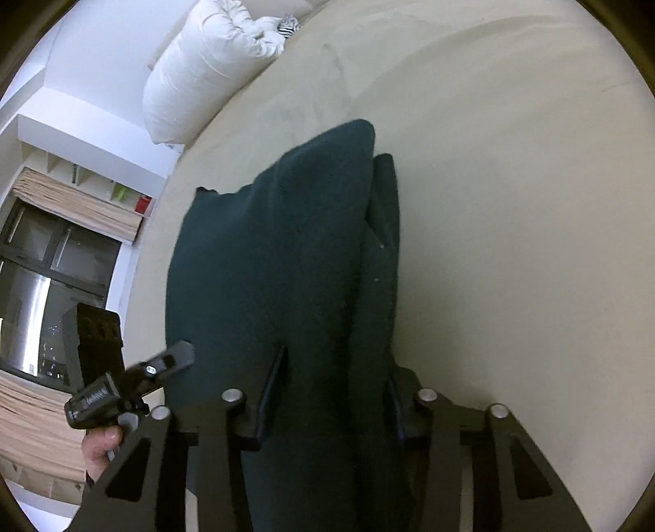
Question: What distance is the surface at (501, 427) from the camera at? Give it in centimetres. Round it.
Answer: 6 cm

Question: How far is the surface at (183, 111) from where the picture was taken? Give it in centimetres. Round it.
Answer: 74 cm

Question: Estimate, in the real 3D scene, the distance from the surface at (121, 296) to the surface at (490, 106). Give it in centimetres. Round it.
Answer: 244 cm

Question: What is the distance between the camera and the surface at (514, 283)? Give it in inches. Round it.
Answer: 3 in

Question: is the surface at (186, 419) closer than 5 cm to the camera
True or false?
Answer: False

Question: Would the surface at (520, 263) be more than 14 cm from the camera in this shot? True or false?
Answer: False

